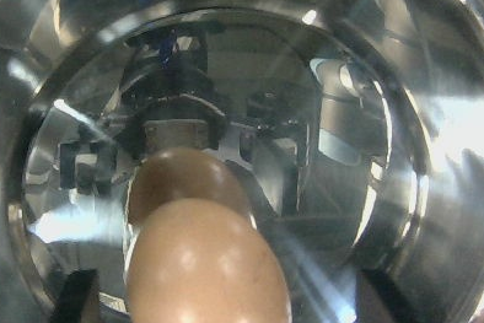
Input: What's the spacing between the jaw tips and the tan egg at column 206, row 287? (in m) Tell me briefly.
Output: The separation between the fingertips and the tan egg at column 206, row 287 measures 0.029m.
